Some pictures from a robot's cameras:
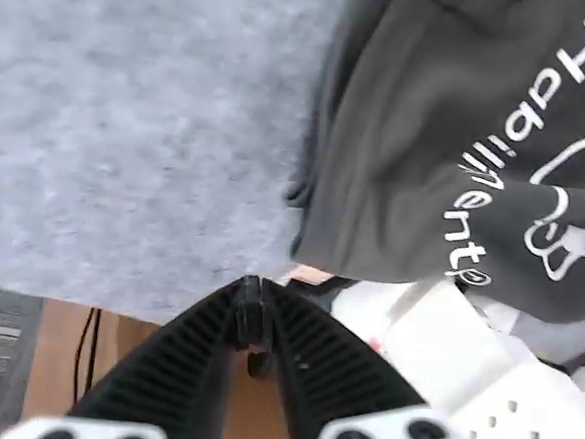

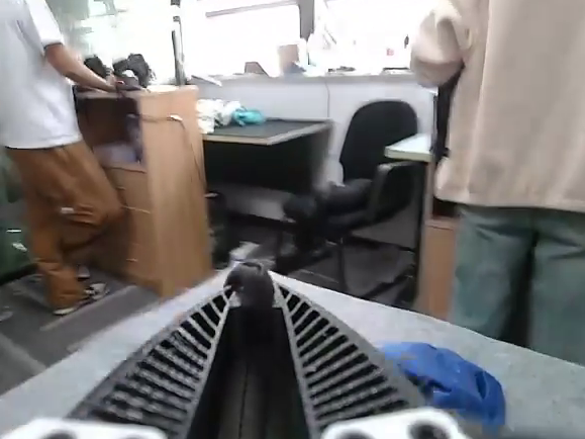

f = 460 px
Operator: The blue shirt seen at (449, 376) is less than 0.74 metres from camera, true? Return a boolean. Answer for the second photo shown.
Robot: True
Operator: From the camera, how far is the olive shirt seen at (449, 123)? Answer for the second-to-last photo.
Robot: 0.175 metres.
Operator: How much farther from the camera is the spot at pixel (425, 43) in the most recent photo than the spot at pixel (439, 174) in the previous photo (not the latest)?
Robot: 0.700 metres.
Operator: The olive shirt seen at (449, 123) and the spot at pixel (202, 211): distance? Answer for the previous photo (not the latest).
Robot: 0.099 metres.
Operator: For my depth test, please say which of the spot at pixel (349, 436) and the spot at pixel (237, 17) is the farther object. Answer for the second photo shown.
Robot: The spot at pixel (237, 17).
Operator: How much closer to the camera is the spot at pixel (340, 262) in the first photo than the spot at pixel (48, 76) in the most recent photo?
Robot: 1.376 metres.
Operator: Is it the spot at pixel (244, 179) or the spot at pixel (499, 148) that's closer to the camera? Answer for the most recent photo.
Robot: The spot at pixel (499, 148).
